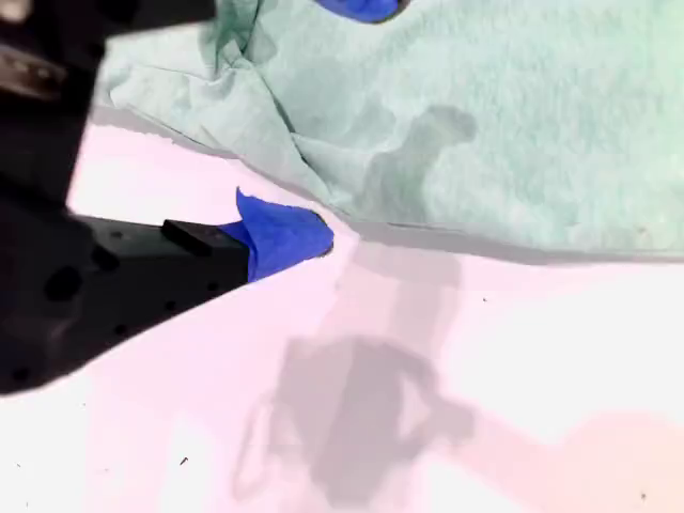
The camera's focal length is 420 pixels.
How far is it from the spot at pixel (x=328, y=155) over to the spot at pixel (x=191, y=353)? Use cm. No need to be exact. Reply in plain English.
The real-world distance between the spot at pixel (x=328, y=155) and the spot at pixel (x=191, y=353) is approximately 10 centimetres.
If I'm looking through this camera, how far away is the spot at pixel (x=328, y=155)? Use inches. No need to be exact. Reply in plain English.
Seen from the camera, the spot at pixel (x=328, y=155) lies at a depth of 6 inches.
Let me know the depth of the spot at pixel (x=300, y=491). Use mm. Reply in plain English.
The spot at pixel (x=300, y=491) sits 144 millimetres from the camera.
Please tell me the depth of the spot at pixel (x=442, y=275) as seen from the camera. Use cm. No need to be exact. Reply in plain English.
From the lens, the spot at pixel (x=442, y=275) is about 13 centimetres away.
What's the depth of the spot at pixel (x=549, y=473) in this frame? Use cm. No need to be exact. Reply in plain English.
Looking through the camera, the spot at pixel (x=549, y=473) is about 11 centimetres away.
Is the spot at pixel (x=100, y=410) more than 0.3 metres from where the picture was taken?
No.
